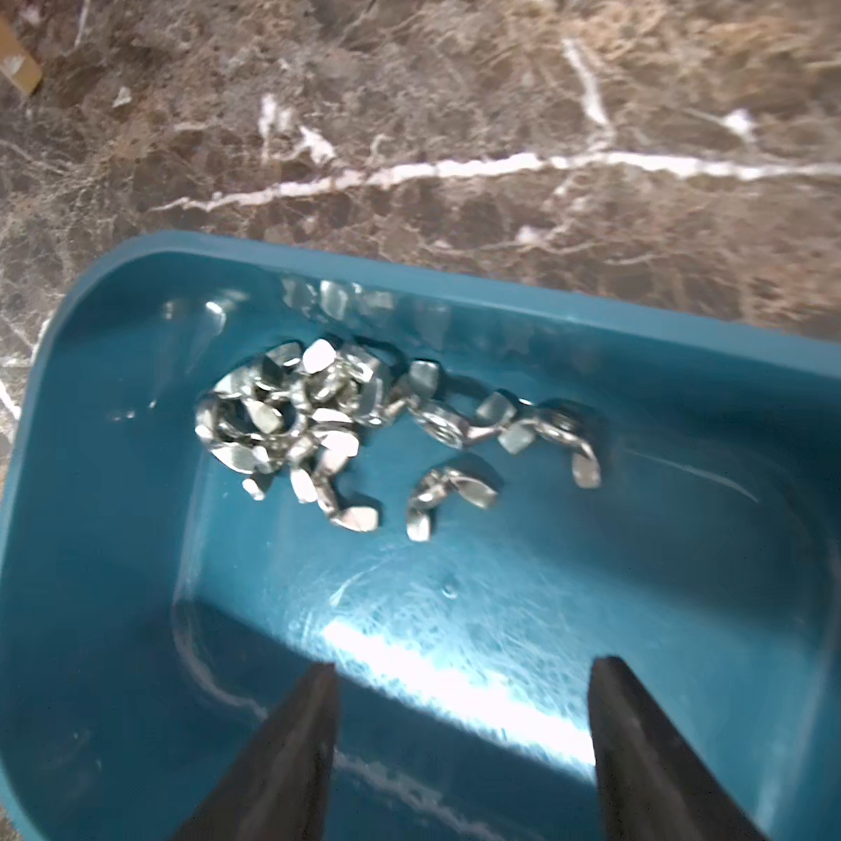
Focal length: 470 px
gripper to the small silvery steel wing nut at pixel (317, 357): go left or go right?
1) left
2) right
1
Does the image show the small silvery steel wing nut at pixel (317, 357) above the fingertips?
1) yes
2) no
1
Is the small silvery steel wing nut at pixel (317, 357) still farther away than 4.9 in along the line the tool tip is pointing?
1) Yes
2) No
2
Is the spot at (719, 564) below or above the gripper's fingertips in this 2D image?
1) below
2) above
2
